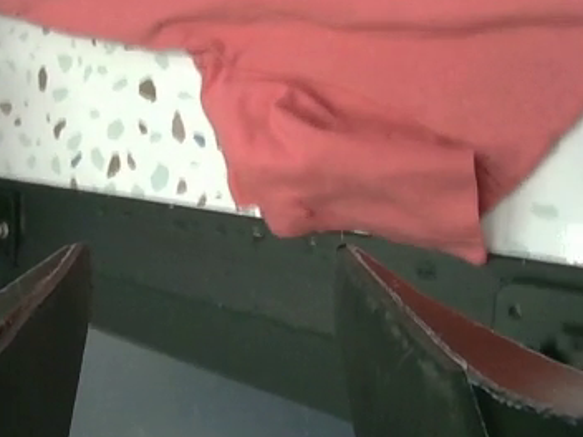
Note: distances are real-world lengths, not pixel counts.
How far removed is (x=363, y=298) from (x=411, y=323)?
0.02 m

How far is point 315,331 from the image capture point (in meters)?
0.41

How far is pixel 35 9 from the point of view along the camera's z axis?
1.696 ft

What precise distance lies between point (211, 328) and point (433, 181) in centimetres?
19.3

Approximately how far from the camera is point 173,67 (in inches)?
17.49

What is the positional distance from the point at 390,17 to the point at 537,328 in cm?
17.5

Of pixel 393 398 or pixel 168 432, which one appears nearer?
pixel 393 398

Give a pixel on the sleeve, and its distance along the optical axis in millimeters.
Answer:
(351, 172), 357 millimeters

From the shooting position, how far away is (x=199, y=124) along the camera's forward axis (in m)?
0.44

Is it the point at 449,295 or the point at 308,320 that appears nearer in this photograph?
the point at 449,295

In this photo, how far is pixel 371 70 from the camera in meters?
0.37

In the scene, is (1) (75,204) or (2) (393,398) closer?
(2) (393,398)

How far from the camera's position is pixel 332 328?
0.40 metres

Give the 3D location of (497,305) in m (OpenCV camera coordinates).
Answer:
(0.101, 0.042, 0.338)

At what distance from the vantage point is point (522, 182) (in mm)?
332

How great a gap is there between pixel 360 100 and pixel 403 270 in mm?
98

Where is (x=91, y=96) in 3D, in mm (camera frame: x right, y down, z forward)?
(-156, -95, 493)

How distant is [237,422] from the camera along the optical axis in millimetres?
451
